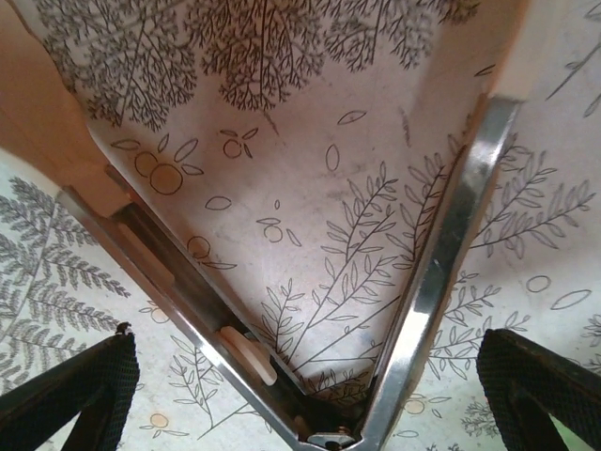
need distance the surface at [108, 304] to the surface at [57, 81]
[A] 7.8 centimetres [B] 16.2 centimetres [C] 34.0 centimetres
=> [A] 7.8 centimetres
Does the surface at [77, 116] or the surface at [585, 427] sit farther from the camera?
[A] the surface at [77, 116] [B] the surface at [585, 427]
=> [A] the surface at [77, 116]
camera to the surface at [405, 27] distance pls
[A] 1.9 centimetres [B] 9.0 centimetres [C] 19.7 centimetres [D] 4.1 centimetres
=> [B] 9.0 centimetres
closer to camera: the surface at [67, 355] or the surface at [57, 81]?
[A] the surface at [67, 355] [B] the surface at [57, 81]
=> [B] the surface at [57, 81]
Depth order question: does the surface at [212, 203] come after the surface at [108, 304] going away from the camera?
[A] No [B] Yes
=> [A] No
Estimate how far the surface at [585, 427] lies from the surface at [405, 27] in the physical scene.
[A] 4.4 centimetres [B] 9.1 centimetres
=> [B] 9.1 centimetres
